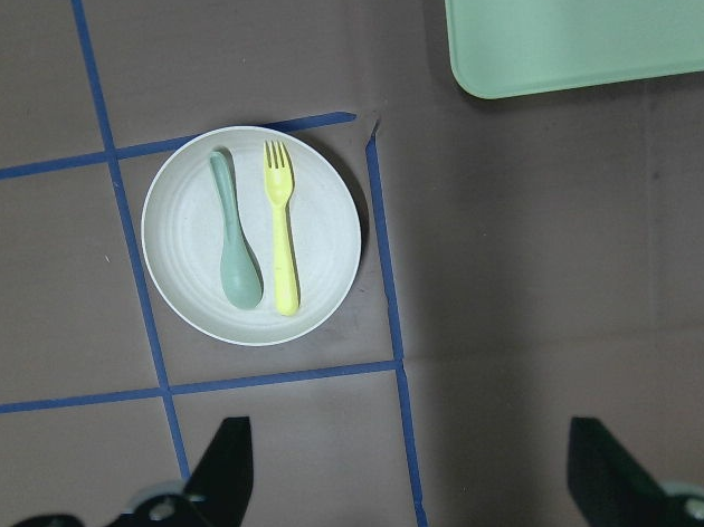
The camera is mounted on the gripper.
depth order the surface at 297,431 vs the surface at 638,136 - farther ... The surface at 297,431
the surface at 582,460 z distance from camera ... 0.14 metres
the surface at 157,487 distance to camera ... 0.59 metres
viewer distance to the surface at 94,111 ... 0.52 metres
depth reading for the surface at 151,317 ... 0.56 metres
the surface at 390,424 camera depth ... 0.55 metres
